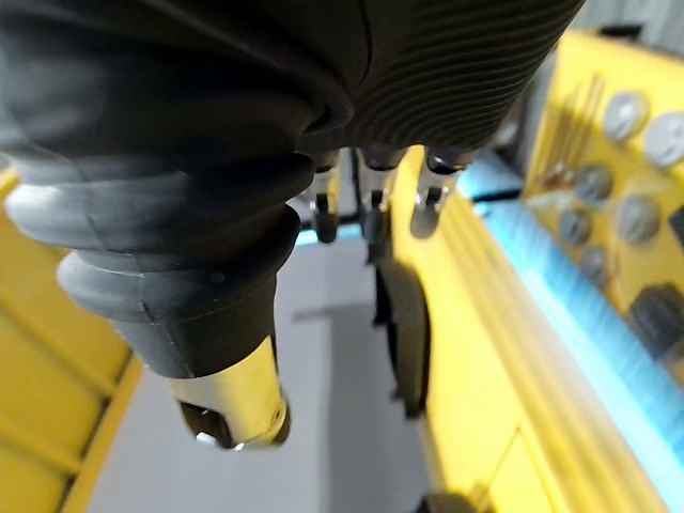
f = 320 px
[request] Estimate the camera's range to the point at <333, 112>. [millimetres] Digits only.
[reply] 64
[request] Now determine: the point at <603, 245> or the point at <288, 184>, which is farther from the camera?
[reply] point at <603, 245>
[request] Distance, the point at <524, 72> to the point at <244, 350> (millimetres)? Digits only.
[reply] 89
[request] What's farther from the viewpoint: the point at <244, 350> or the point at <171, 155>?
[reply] point at <244, 350>
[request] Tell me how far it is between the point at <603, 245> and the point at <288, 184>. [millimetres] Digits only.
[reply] 859
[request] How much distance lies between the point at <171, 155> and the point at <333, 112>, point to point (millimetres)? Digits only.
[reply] 32
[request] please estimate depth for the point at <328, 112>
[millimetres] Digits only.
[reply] 64
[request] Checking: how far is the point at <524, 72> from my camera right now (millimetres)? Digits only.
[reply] 67
